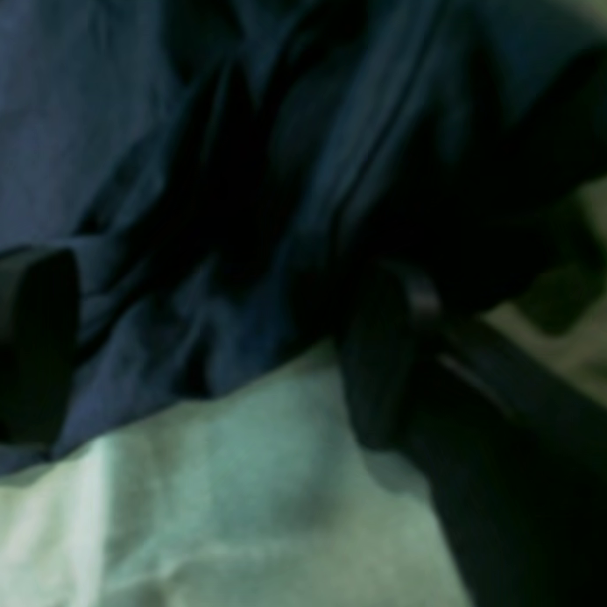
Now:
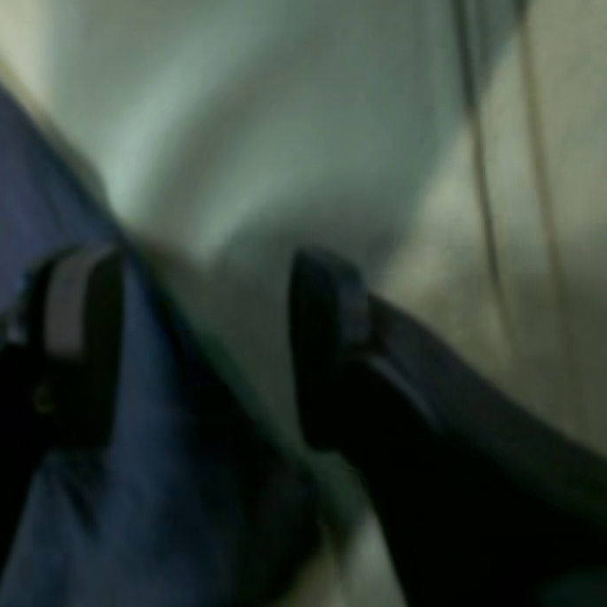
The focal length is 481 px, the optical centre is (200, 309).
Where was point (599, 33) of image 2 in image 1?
out of view
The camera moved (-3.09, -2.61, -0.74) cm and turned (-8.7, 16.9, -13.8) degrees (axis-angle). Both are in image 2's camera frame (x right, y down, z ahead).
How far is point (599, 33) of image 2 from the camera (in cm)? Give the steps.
In image 1: out of view, so can't triangulate
Depth: about 12.8 cm
